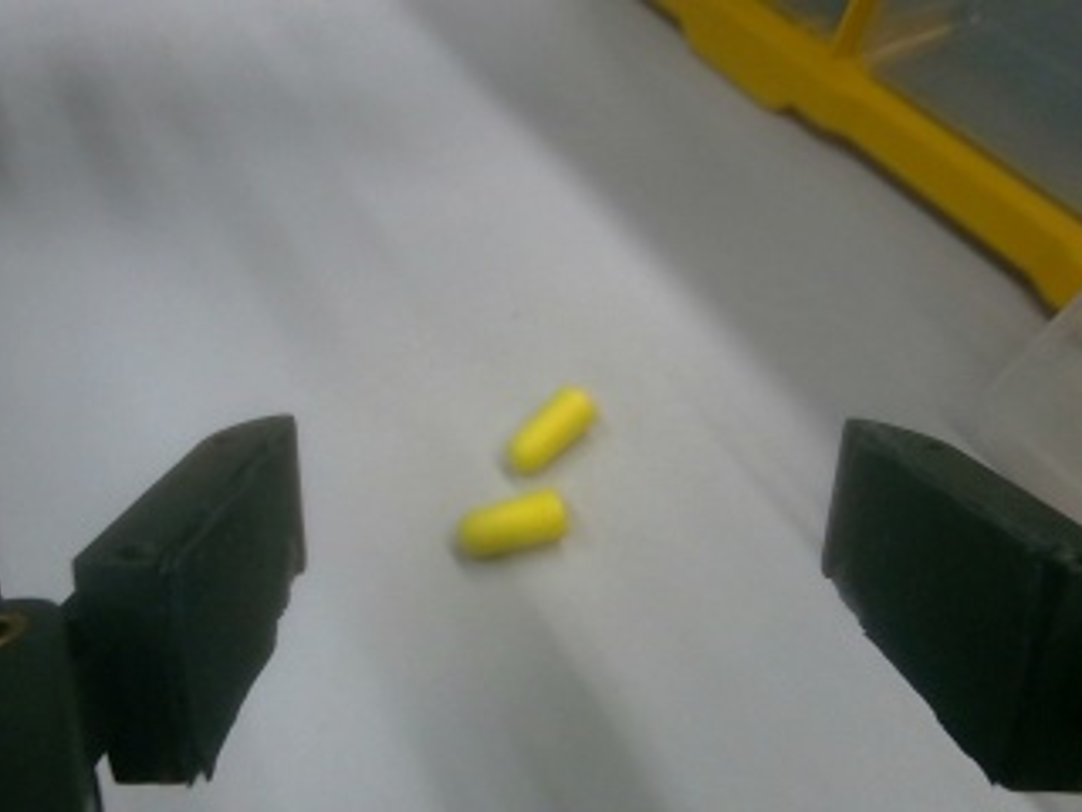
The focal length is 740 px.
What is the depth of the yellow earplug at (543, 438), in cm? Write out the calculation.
Real size: about 2.6 cm
Endpoints: (513, 469), (587, 395)
Size in pixels = sqrt((587 - 513)^2 + (469 - 395)^2) = 105 px
Depth = focal length * real size / size in pixels = 740 * 2.6 / 105 = 18.3 cm
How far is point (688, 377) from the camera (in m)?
0.205
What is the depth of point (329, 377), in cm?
19.9
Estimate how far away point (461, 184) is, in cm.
24.5
